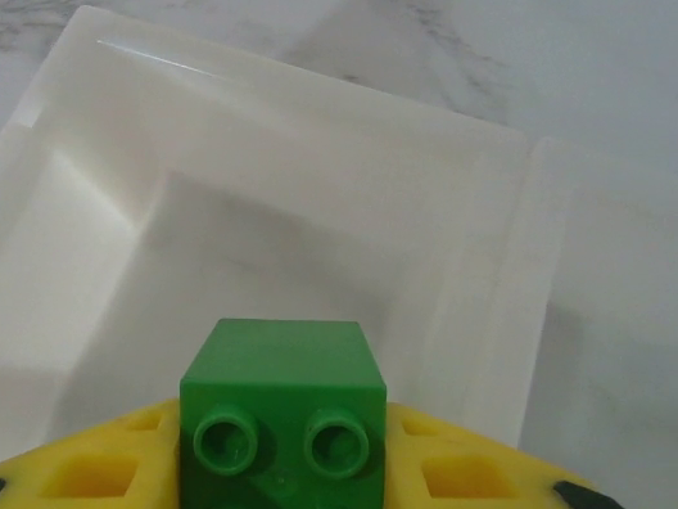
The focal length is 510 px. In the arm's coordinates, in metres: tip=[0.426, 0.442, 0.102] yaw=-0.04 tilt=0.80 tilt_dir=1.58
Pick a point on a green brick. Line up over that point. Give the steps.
Green brick: at (283, 417)
Spot straight below the gripper: (281, 430)
Offset right in the picture ~ 0.002 m
Offset up in the picture ~ 0.001 m
Picture right, in the arm's axes = (cos(yaw), sin(yaw)) = (cos(-0.04), sin(-0.04)) = (0.999, -0.040)
Picture up, in the arm's axes = (-sin(yaw), cos(yaw)) = (0.040, 0.999)
Move = offset right * picture right + offset up * picture up = 0.002 * (0.999, -0.040) + 0.001 * (0.040, 0.999) = (0.002, 0.001) m
Goal = tip + move = (0.426, 0.442) + (0.002, 0.001) = (0.428, 0.443) m
Distance to move = sqrt(0.002**2 + 0.001**2) = 0.002 m
Lined up already (within 0.02 m)? 0.002 < 0.02, so yes
